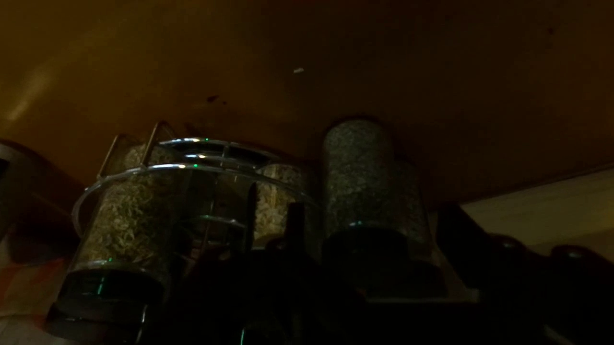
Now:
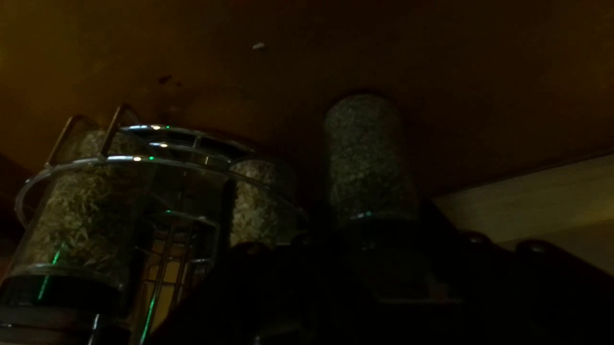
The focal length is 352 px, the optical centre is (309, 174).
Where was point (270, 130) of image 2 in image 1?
[302, 143]
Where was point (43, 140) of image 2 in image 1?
[94, 151]
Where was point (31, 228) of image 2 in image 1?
[96, 227]
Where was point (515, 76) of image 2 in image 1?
[526, 96]
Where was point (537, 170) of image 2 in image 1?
[547, 182]
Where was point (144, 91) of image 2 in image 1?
[193, 107]
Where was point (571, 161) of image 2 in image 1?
[577, 174]
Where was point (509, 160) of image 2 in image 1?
[520, 172]
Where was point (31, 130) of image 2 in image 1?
[85, 141]
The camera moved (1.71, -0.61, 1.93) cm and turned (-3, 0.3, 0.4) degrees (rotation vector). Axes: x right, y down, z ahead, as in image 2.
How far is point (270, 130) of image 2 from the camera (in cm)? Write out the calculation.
In image 1: (302, 143)
Lens distortion: small
With the camera's turn undone = (302, 143) rotated by (3, -0.3, -0.4) degrees = (300, 124)
Shift in x = 300 - 270 = 30 px
Pixels from centre = 300 - 309 = -9 px
Depth = (focal length * move right - pixels from centre * move ahead) / shift = (352 * 1.71 - (-9) * 1.93) / 30 = (601.92 - (-17.37)) / 30 = 619.29 / 30 = 20.6 cm
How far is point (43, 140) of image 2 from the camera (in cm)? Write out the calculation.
In image 1: (94, 151)
Lens distortion: small
With the camera's turn undone = (94, 151) rotated by (3, -0.3, -0.4) degrees = (90, 134)
Shift in x = 90 - 43 = 47 px
Pixels from centre = 90 - 309 = -219 px
Depth = (focal length * move right - pixels from centre * move ahead) / shift = (352 * 1.71 - (-219) * 1.93) / 47 = (601.92 - (-422.67)) / 47 = 1024.59 / 47 = 21.8 cm
